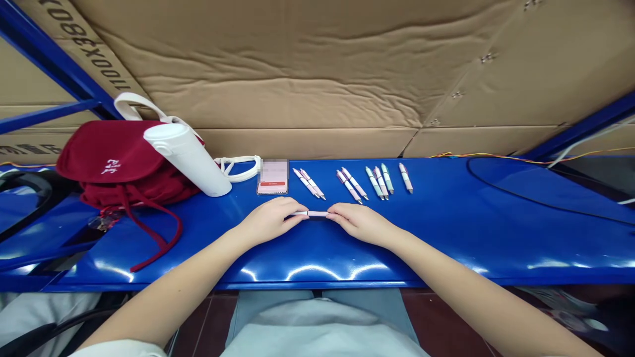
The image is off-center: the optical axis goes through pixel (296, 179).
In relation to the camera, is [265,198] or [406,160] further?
[406,160]

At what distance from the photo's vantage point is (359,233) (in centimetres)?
24.9

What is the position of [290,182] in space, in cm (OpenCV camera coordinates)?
(-1.6, 1.1, 41.6)

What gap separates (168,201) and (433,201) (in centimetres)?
59.4

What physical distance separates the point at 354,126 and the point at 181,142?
1.270 ft

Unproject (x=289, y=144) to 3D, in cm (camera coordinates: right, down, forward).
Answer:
(-2.2, -13.7, 46.1)

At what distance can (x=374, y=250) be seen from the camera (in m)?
0.278

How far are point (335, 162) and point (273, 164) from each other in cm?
18.7

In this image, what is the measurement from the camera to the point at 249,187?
0.406m

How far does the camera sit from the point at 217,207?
36.0cm

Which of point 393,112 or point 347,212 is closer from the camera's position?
point 347,212

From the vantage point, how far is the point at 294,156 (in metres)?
0.485

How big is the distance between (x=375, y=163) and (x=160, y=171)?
534mm

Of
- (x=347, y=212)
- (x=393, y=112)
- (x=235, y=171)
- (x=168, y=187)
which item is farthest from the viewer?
(x=235, y=171)

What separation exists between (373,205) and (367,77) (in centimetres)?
35.8

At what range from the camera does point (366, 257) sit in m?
0.269

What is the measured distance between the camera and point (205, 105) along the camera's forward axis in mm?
364

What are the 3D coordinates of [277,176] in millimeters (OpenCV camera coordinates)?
(-53, -10, 427)

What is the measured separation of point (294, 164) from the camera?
0.469 metres

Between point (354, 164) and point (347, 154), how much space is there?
0.172ft

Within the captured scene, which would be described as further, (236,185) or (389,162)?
(389,162)

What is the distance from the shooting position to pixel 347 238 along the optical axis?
0.289m

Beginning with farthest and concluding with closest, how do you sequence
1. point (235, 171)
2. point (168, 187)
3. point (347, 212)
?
1. point (235, 171)
2. point (168, 187)
3. point (347, 212)
